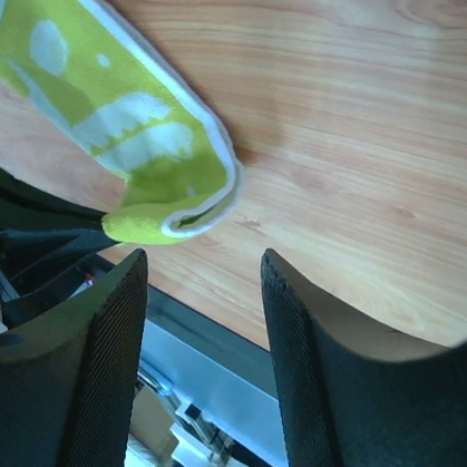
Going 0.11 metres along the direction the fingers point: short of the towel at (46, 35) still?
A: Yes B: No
A: Yes
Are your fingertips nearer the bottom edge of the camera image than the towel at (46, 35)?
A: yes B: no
A: yes
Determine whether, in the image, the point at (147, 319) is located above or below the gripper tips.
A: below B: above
A: below
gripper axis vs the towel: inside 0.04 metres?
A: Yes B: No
B: No
